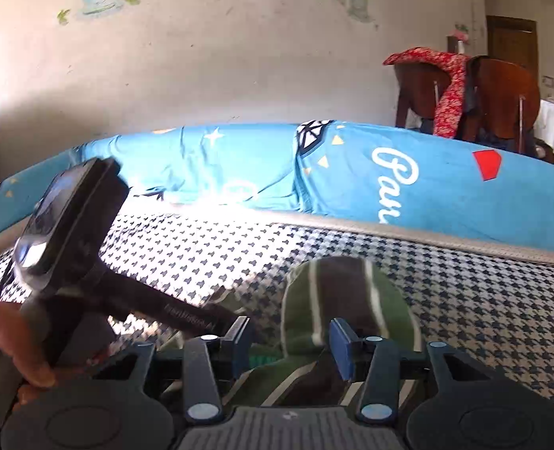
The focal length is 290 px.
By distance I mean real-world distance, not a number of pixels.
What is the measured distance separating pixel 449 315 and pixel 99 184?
0.37 meters

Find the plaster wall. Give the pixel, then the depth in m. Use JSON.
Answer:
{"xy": [247, 60], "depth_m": 1.059}

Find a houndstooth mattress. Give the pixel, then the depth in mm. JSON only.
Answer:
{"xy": [485, 297], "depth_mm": 313}

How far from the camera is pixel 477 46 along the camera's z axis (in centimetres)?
183.7

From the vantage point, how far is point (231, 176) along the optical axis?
580 millimetres

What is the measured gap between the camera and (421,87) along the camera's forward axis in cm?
119.2

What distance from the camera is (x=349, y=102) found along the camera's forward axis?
135.6 centimetres

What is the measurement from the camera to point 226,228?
0.52 meters

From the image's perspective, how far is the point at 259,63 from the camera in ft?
3.57

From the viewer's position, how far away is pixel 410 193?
467mm

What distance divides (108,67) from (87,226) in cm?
101.1

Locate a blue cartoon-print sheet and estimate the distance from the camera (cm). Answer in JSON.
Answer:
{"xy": [366, 170], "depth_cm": 48.8}

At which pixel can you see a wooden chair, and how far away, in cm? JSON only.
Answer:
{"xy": [497, 95], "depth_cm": 83.2}

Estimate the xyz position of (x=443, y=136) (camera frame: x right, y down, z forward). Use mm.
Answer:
(683, -387, 1047)

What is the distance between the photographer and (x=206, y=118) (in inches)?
42.33

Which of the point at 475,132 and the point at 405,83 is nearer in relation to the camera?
the point at 475,132

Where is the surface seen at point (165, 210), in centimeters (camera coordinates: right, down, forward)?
(-24.0, -3.4, 60.4)

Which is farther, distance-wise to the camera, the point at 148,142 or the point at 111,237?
the point at 148,142

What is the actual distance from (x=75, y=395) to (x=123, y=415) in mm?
16

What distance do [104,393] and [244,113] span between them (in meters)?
1.20

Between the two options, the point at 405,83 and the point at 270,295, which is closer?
the point at 270,295
